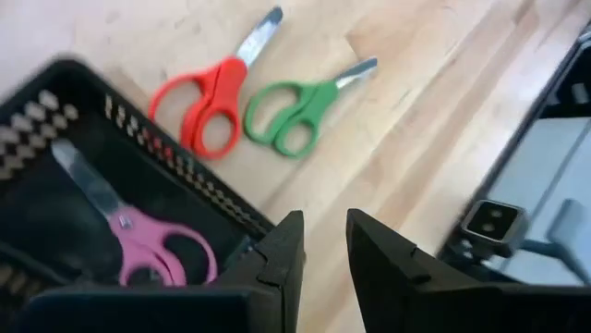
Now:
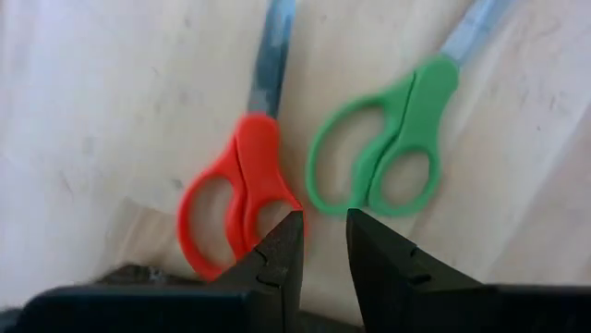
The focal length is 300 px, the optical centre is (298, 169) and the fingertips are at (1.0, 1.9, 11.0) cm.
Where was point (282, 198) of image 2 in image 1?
[232, 115]
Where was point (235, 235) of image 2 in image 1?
[190, 127]
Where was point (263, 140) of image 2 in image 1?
[237, 75]
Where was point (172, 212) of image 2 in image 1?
[148, 91]
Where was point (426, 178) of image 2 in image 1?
[307, 142]
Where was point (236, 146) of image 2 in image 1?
[219, 71]
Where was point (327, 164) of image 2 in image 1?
[261, 109]
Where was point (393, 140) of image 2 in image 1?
[299, 112]
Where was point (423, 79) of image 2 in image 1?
[322, 89]
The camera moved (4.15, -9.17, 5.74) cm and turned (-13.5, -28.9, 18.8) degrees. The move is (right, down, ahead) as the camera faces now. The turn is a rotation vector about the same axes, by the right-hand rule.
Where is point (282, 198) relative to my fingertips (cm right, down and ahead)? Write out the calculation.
In image 1: (232, 115)
Lens distortion: small
Without the rotation = (232, 115) rotated by (13.5, 28.9, -18.8) degrees = (357, 37)
Disparity in y = 37 - 198 = -161 px
Pixels from centre = 37 - 169 = -132 px
Depth = (focal length * move down - pixels from centre * move ahead) / disparity = (300 * (-9.17) - (-132) * 5.74) / (-161) = (-2751 - (-757.68)) / (-161) = -1993.32 / (-161) = 12.4 cm
Right of the camera = (x - centre x) * depth / focal length = (282 - 298) * 12.4 / 300 = -0.7 cm
Down from the camera = (y - centre y) * depth / focal length = (198 - 169) * 12.4 / 300 = 1.2 cm
Offset = (right, down, depth) - fingertips = (-0.7, 1.2, 12.4) - (1.0, 1.9, 11.0) = (-1.7, -0.7, 1.4) cm
Between the fingers? no
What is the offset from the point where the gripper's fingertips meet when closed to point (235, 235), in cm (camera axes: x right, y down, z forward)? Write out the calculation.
In image 1: (190, 127)
Lens distortion: small
Without the rotation = (190, 127) rotated by (13.5, 28.9, -18.8) degrees = (323, 69)
Disparity in y = 69 - 235 = -166 px
Pixels from centre = 69 - 169 = -100 px
Depth = (focal length * move down - pixels from centre * move ahead) / disparity = (300 * (-9.17) - (-100) * 5.74) / (-166) = (-2751 - (-574)) / (-166) = -2177 / (-166) = 13.1 cm
Right of the camera = (x - centre x) * depth / focal length = (235 - 298) * 13.1 / 300 = -2.8 cm
Down from the camera = (y - centre y) * depth / focal length = (235 - 169) * 13.1 / 300 = 2.9 cm
Offset = (right, down, depth) - fingertips = (-2.8, 2.9, 13.1) - (1.0, 1.9, 11.0) = (-3.8, 1.0, 2.1) cm
Between the fingers? no
